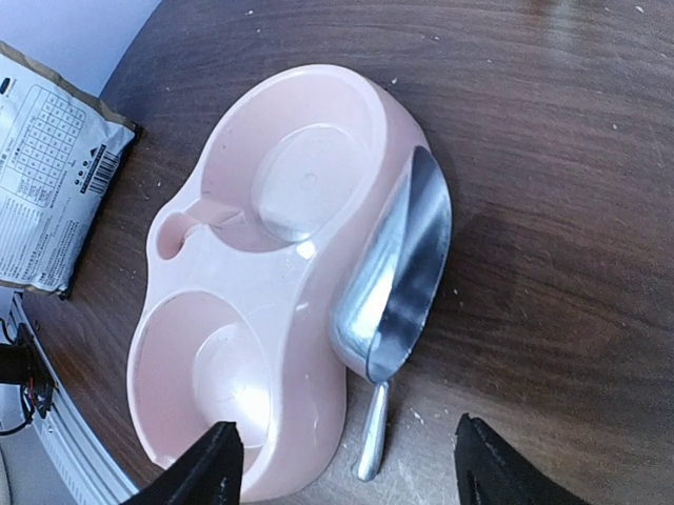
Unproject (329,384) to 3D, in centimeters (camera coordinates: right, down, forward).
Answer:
(-0.7, 7.4, 18.8)

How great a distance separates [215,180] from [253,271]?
0.280 ft

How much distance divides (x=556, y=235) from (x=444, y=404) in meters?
0.11

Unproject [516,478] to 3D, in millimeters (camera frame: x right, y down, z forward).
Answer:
(36, 47, 57)

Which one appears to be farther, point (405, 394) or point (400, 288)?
point (405, 394)

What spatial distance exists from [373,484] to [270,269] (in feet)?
0.46

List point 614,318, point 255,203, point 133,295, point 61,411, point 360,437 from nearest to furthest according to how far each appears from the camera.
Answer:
1. point 614,318
2. point 360,437
3. point 255,203
4. point 133,295
5. point 61,411

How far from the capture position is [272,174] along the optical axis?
25.5cm

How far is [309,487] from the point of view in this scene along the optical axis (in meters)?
0.19

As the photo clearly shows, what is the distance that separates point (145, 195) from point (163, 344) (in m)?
0.19

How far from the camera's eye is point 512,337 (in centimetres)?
17.2

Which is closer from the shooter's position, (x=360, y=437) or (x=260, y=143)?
(x=360, y=437)

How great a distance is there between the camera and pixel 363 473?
0.17 meters

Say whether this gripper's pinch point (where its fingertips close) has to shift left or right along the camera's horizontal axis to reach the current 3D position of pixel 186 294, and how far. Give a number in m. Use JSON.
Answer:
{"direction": "left", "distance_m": 0.098}

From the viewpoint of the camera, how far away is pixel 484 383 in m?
0.17

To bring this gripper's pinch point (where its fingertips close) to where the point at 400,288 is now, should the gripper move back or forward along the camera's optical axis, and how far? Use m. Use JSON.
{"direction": "forward", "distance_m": 0.062}

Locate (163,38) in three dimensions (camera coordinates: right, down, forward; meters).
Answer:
(-0.288, -0.342, 0.457)

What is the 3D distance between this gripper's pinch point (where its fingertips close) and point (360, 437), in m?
0.11

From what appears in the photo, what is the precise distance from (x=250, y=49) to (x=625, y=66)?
349mm

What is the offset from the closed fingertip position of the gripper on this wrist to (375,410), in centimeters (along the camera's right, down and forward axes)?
(1.6, 2.9, 8.0)

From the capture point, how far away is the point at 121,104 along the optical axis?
44.6 cm

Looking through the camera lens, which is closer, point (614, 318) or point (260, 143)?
point (614, 318)

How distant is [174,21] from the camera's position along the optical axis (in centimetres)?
46.4

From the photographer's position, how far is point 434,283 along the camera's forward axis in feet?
0.60

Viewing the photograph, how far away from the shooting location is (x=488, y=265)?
0.19 metres

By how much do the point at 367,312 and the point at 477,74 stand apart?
7.31 inches

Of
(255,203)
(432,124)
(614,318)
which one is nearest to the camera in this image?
(614,318)
